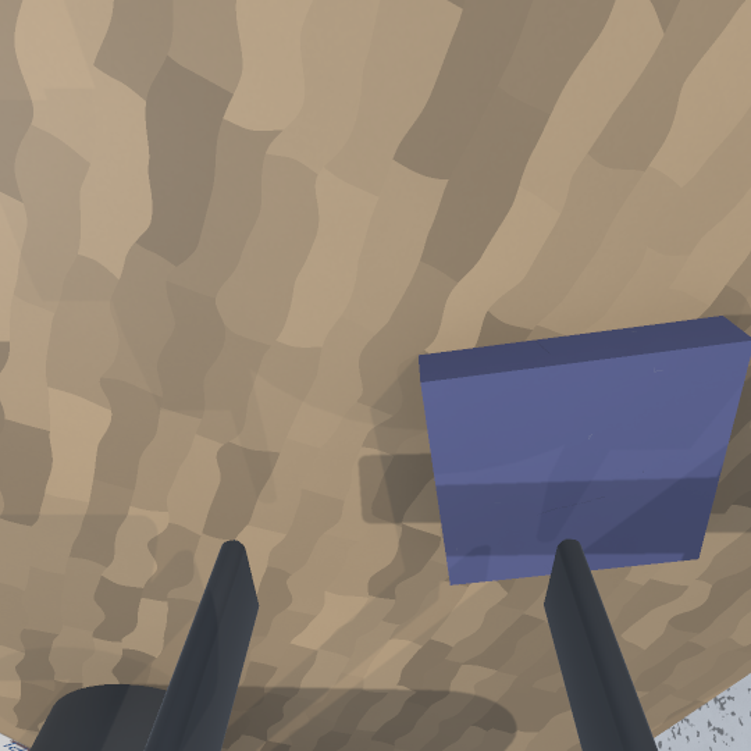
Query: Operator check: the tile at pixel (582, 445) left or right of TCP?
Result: right
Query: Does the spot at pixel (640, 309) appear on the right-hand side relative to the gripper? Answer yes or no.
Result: Yes
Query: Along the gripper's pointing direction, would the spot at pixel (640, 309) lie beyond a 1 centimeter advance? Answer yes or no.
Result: Yes
